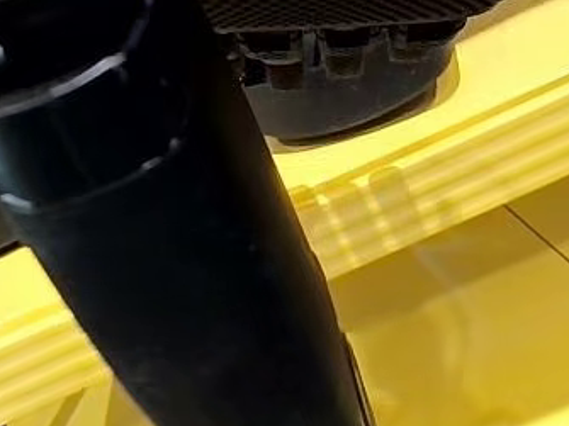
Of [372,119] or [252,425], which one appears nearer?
[252,425]

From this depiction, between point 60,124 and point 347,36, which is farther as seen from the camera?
point 347,36

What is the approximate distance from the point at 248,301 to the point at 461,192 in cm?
20.5

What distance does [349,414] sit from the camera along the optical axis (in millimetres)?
83

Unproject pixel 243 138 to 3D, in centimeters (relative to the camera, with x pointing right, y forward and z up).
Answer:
(-0.5, 6.5, 1.0)

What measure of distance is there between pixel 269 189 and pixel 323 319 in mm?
22

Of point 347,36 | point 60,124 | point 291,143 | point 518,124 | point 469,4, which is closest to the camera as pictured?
point 60,124

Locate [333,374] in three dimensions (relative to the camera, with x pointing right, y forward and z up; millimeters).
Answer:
(8, 78, -24)

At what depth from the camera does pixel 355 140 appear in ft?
0.882

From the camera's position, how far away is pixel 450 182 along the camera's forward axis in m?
0.246

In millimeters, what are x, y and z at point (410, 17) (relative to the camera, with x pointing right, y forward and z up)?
(20, 82, 32)

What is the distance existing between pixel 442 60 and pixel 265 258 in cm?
23.3

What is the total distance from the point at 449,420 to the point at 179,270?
21.04 inches

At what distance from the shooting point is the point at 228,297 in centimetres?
6.4

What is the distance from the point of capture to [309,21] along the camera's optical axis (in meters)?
0.084

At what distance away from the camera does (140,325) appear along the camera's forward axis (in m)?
0.064

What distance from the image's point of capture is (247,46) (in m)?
0.114

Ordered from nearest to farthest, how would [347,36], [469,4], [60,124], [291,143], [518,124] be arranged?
[60,124]
[469,4]
[347,36]
[518,124]
[291,143]

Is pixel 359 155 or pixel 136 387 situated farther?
pixel 359 155

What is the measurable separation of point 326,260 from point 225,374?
189 millimetres

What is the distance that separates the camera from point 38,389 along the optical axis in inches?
10.39

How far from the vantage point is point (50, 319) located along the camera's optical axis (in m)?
0.257

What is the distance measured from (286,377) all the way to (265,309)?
11mm
